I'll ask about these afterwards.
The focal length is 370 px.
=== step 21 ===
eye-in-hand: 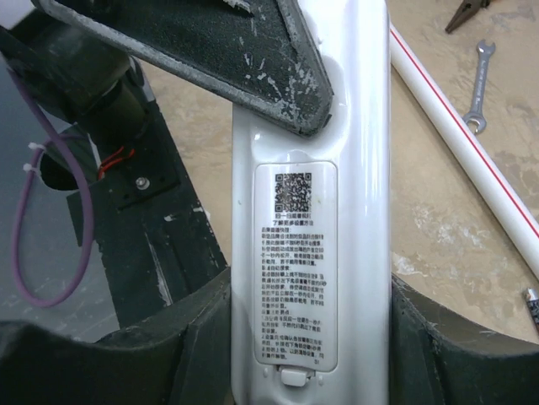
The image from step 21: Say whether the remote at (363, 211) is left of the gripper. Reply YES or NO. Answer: NO.
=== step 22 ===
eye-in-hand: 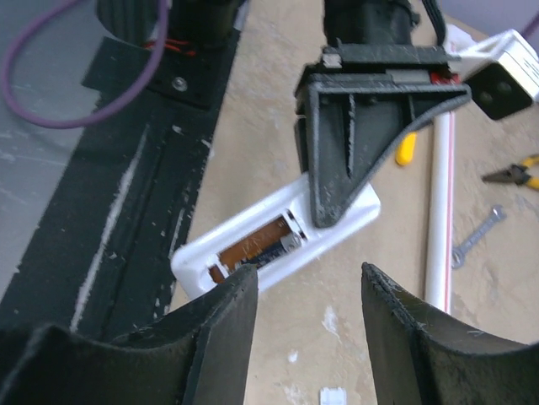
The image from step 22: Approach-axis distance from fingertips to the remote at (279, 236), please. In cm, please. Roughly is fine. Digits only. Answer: 6
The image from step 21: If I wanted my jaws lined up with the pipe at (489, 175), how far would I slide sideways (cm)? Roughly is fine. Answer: right: 16
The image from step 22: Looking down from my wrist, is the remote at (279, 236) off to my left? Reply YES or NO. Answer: YES.
